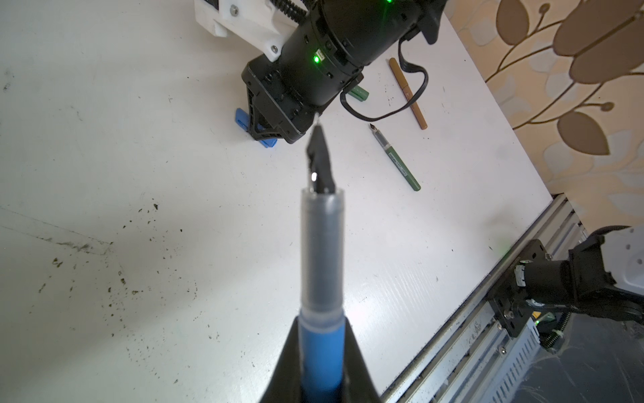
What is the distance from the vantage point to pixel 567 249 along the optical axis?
0.479m

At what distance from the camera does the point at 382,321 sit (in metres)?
0.281

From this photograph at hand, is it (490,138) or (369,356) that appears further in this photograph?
(490,138)

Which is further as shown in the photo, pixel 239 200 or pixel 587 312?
pixel 587 312

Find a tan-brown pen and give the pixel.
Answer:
(408, 92)

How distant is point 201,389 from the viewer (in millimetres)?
200

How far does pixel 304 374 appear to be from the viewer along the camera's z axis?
2.42 inches

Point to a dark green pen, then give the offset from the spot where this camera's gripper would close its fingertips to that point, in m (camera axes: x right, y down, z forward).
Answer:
(396, 164), offset (0.121, -0.105, 0.264)

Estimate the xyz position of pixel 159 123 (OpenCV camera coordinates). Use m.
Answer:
(-0.179, -0.079, 0.247)

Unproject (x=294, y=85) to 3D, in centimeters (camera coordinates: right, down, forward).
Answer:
(-2.2, -8.9, 18.6)

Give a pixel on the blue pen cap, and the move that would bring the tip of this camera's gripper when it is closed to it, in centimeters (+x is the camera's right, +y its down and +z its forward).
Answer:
[242, 118], offset (-9.6, -14.5, 18.2)

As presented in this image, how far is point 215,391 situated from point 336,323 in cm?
21.9

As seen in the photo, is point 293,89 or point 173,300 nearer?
point 293,89

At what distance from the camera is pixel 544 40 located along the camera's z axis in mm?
497

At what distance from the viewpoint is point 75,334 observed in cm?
18.0

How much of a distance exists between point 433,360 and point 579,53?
0.639m

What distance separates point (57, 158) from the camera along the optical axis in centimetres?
20.6

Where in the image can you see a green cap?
(359, 92)

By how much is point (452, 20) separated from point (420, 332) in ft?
2.435

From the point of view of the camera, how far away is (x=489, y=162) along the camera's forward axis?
1.519 ft

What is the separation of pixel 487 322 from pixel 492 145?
0.338 meters
